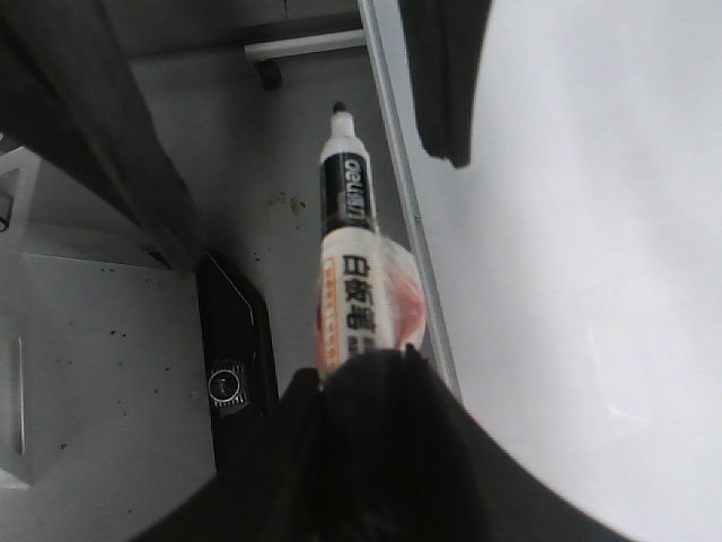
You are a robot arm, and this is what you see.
3D distance between the caster @ x=269, y=75 and the round knob @ x=225, y=386 (mm) = 698
real distance the point at x=288, y=355 to the white-and-black marker @ x=346, y=259 (mm) = 1006
Euclidean the point at x=276, y=194–the point at x=44, y=526 (mm) = 792
